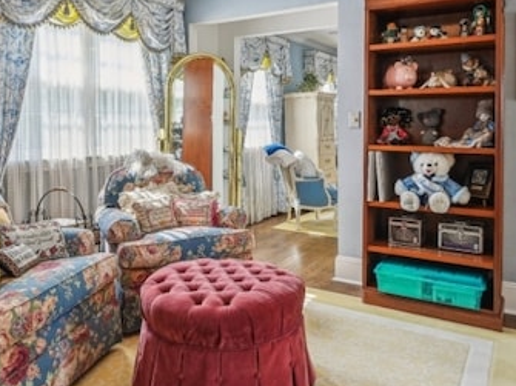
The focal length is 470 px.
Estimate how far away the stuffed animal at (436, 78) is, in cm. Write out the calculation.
Edge pixels: (420, 85), (457, 84)
True span: about 23.3 cm
Span in pixels = sqrt((457 - 420)^2 + (85 - 84)^2) = 37 px
Distance from the camera = focal length * true span / span in pixels = 470 * 23.3 / 37 = 296.0 cm
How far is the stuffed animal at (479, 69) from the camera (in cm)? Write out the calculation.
Edge pixels: (461, 73), (493, 73)
True span: about 20.0 cm
Span in pixels = 493 - 461 = 32 px
Distance from the camera = focal length * true span / span in pixels = 470 * 20.0 / 32 = 293.8 cm
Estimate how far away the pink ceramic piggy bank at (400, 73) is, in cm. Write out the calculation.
Edge pixels: (384, 74), (418, 74)
True span: about 23.0 cm
Span in pixels = 418 - 384 = 34 px
Distance from the camera = focal length * true span / span in pixels = 470 * 23.0 / 34 = 317.9 cm
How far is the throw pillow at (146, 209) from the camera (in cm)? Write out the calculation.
Edge pixels: (121, 208), (174, 208)
True span: about 34.4 cm
Span in pixels = 174 - 121 = 53 px
Distance from the camera = focal length * true span / span in pixels = 470 * 34.4 / 53 = 305.1 cm
